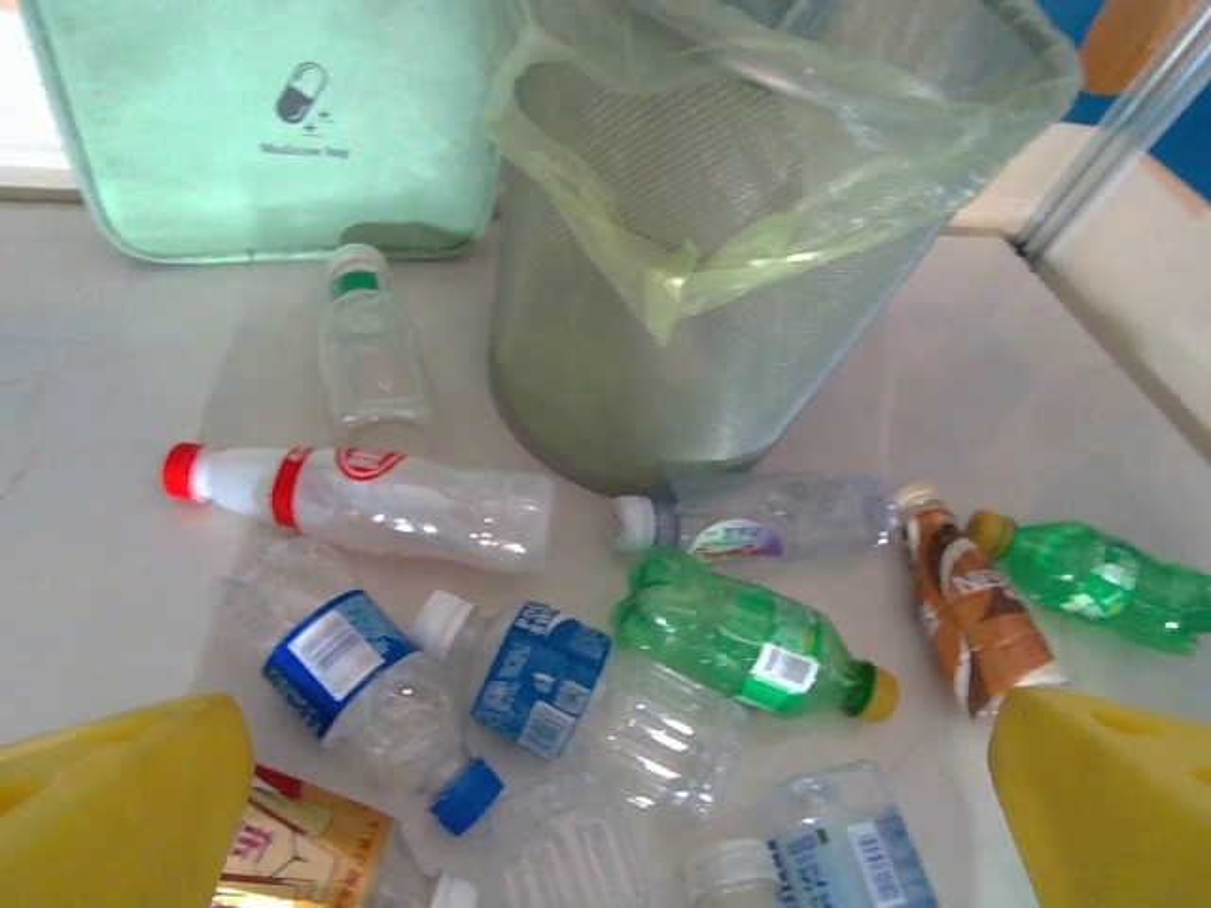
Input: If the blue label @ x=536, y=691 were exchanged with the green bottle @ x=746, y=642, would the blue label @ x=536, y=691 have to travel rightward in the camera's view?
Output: yes
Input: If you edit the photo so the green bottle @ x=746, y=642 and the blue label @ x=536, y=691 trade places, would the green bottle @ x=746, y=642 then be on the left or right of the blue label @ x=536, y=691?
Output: left
